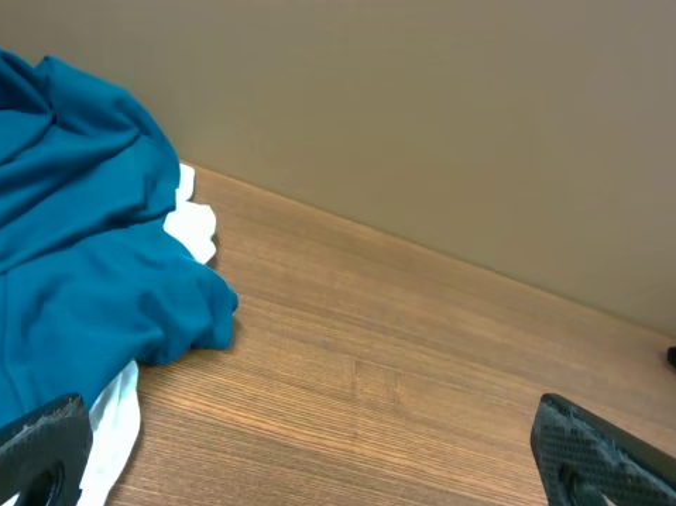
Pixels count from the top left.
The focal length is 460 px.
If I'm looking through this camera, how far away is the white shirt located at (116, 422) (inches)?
It's 9.7 in away.
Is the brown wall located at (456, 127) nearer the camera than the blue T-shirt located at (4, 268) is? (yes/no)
no
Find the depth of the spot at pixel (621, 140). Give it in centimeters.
56.7 cm, roughly.
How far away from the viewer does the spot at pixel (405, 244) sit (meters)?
0.637 m, roughly.
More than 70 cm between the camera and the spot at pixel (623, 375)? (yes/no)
no
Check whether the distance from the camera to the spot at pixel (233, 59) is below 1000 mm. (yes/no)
yes
